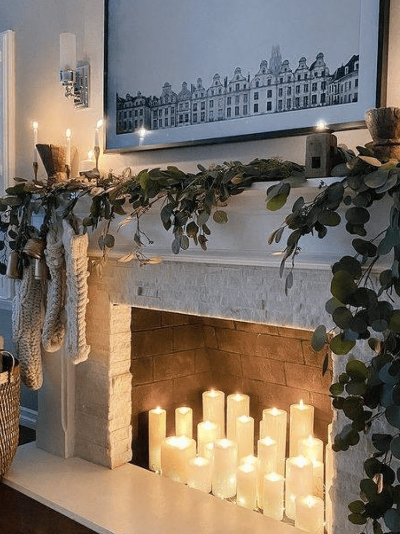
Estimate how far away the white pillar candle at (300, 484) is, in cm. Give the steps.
Opposite edges: (293, 457), (293, 520)
Actual size ~ 20.5 cm
Size in pixels = 520 - 457 = 63 px
Focal length ~ 610 px
Depth = focal length * actual size / size in pixels = 610 * 20.5 / 63 = 198.5 cm
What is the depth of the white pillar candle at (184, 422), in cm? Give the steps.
Opposite edges: (184, 406), (184, 436)
Actual size ~ 11.3 cm
Size in pixels = 436 - 406 = 30 px
Depth = focal length * actual size / size in pixels = 610 * 11.3 / 30 = 229.8 cm
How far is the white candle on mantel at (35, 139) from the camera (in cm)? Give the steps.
Opposite edges: (35, 120), (35, 162)
Actual size ~ 16.5 cm
Size in pixels = 162 - 120 = 42 px
Depth = focal length * actual size / size in pixels = 610 * 16.5 / 42 = 239.6 cm
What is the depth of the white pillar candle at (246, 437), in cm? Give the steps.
Opposite edges: (242, 415), (243, 458)
Actual size ~ 15.4 cm
Size in pixels = sqrt((243 - 242)**2 + (458 - 415)**2) = 43 px
Depth = focal length * actual size / size in pixels = 610 * 15.4 / 43 = 218.5 cm
